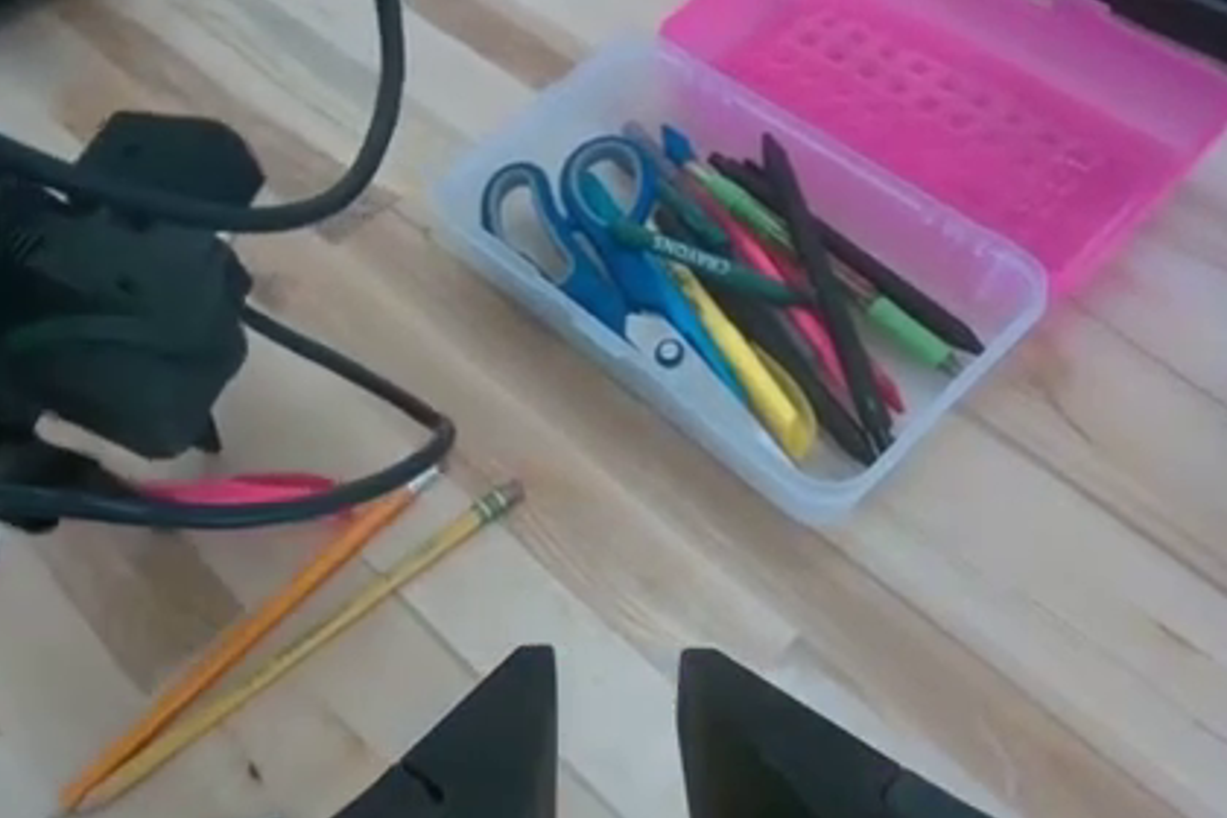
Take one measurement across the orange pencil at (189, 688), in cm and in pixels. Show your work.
Physical size ≈ 16.9 cm
Endpoints: (63, 804), (421, 477)
Size in the image = √((421 - 63)² + (804 - 477)²) = 485 px
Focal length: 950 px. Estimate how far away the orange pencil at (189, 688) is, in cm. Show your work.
Depth = focal length × physical size / size in the image = 950 × 16.9 / 485 = 33.1 cm
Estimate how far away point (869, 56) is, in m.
0.450
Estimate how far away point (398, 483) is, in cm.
36.6
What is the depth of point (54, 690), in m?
0.337
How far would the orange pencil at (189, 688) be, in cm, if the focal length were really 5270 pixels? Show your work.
Depth = focal length × physical size / size in the image = 5270 × 16.9 / 485 = 183.6 cm
